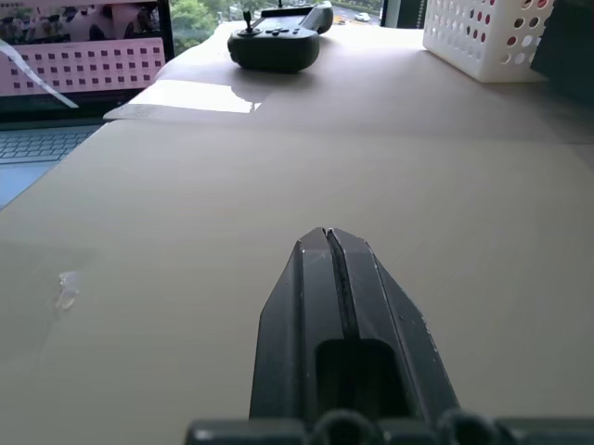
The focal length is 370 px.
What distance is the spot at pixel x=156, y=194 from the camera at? Roughly 216 mm from the viewpoint.
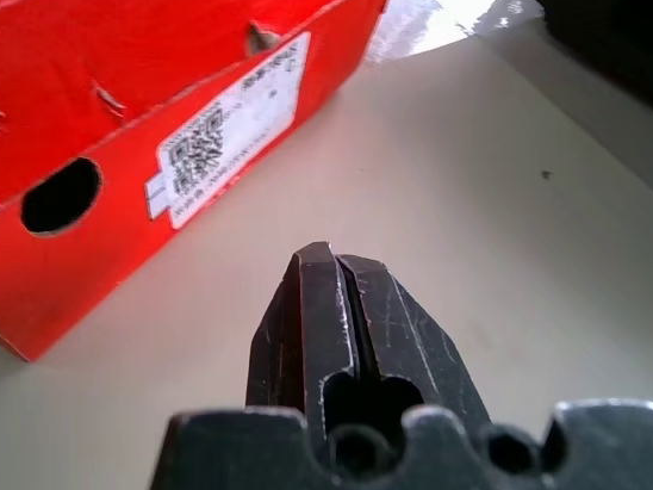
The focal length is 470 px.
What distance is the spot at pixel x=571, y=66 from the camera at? Roughly 256 mm from the viewpoint.
